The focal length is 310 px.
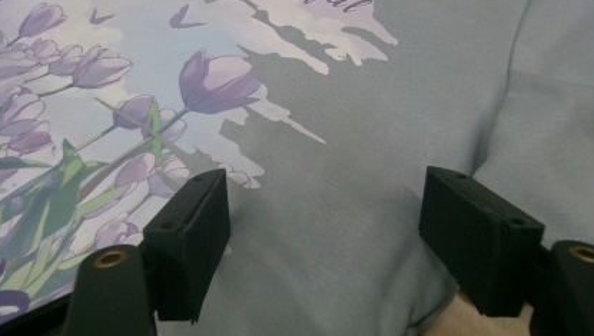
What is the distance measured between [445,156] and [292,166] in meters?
0.05

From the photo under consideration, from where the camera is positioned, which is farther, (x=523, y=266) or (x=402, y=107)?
(x=402, y=107)

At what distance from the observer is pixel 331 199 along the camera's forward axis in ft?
0.36

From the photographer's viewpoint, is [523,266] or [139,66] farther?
[139,66]

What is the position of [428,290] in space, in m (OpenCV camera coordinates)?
(0.039, 0.036, 0.091)

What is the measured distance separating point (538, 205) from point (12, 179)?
0.601 ft

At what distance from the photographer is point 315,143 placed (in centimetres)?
11.7

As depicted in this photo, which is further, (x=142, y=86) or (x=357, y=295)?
(x=142, y=86)

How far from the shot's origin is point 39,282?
9.2cm

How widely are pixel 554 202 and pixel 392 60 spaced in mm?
80

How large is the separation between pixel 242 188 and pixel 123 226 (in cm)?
3.8

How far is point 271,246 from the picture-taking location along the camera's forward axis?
0.10 m

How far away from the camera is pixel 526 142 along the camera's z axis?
114mm

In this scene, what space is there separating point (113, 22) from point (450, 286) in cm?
17.5

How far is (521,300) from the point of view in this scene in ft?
0.21

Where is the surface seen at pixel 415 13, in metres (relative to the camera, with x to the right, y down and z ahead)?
(0.057, -0.074, 0.147)

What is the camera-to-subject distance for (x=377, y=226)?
10.3cm

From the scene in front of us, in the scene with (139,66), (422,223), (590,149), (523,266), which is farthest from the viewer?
(139,66)

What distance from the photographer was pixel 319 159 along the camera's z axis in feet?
0.38

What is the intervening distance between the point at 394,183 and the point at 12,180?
0.448 ft

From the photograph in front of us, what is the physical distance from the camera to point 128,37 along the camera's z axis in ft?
0.46

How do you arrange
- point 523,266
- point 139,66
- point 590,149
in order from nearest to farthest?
1. point 523,266
2. point 590,149
3. point 139,66

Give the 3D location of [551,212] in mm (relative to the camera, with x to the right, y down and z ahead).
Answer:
(83, 14, 100)
